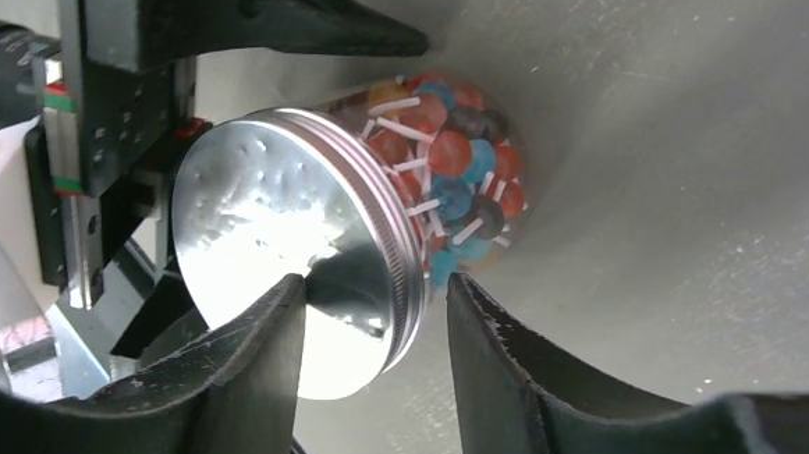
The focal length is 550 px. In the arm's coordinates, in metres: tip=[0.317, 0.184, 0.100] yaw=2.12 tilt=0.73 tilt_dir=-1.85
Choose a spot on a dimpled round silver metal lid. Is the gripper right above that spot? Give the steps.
Dimpled round silver metal lid: pixel (281, 194)
Spot straight below the gripper: (377, 286)
Offset right in the picture ~ -0.023 m
Offset up in the picture ~ 0.025 m
Picture right, in the arm's axes = (cos(yaw), sin(yaw)) = (cos(2.12), sin(2.12)) = (-0.522, 0.853)
Picture up, in the arm's axes = (-sin(yaw), cos(yaw)) = (-0.853, -0.522)
Move = offset right * picture right + offset up * picture up = -0.023 * (-0.522, 0.853) + 0.025 * (-0.853, -0.522) = (-0.009, -0.033) m
New position = tip + move = (0.317, 0.184) + (-0.009, -0.033) = (0.308, 0.151) m
Distance to move = sqrt((-0.009)**2 + (-0.033)**2) = 0.034 m
Lined up (within 0.02 m)? 0.034 >= 0.02, so no
